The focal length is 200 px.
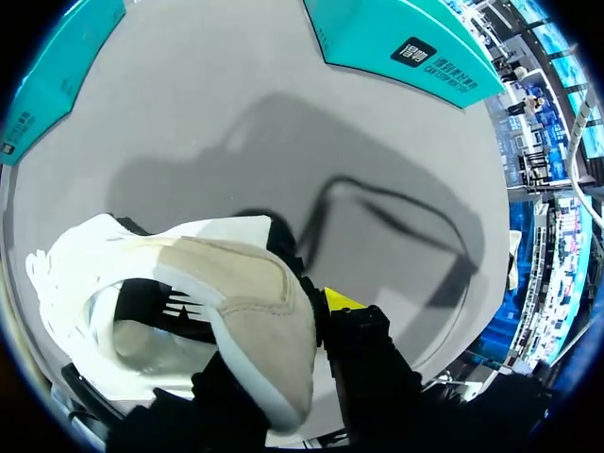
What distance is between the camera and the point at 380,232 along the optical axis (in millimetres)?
223

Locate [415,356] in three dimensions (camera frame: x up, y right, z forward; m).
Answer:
(-0.240, 0.189, 0.245)

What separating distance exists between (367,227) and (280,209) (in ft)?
0.326

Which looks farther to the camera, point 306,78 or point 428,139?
point 428,139

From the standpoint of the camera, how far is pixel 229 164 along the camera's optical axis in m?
0.179

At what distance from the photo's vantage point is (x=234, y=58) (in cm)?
17.9

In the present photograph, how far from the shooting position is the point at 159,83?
0.496 ft

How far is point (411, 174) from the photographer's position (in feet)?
0.794

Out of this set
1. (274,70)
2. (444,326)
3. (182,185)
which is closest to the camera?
(182,185)

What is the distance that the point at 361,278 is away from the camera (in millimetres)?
215

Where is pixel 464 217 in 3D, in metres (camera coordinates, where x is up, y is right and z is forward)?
(0.000, 0.291, 0.283)

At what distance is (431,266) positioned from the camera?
0.251 metres

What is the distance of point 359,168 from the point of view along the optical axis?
21.8 centimetres

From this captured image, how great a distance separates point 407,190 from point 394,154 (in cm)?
5.0

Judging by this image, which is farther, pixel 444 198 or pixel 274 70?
pixel 444 198

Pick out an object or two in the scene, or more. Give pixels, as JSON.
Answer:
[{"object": "heel collar", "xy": [254, 293]}]

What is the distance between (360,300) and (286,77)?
27.9 cm

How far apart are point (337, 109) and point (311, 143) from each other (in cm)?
6.1
